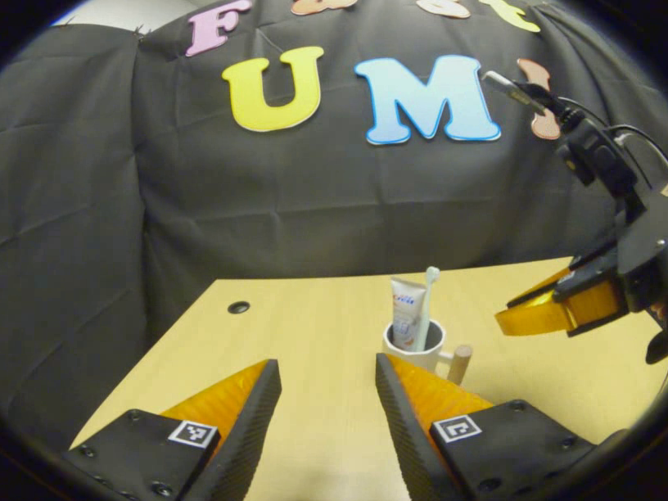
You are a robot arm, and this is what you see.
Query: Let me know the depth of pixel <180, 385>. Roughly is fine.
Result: 36 centimeters.
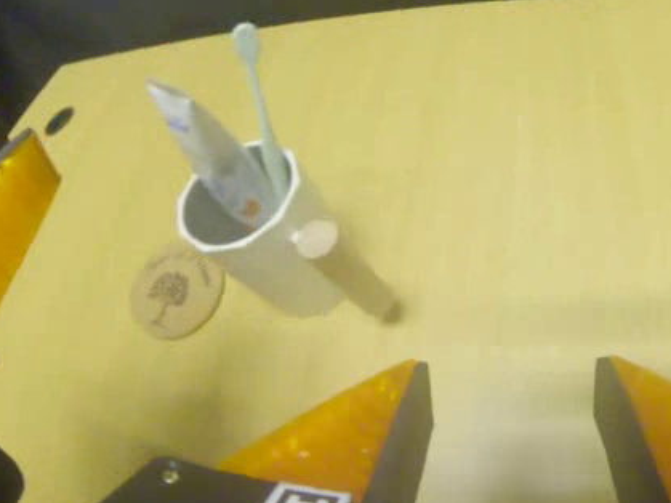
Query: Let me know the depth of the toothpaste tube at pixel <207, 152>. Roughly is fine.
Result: 26 centimeters.
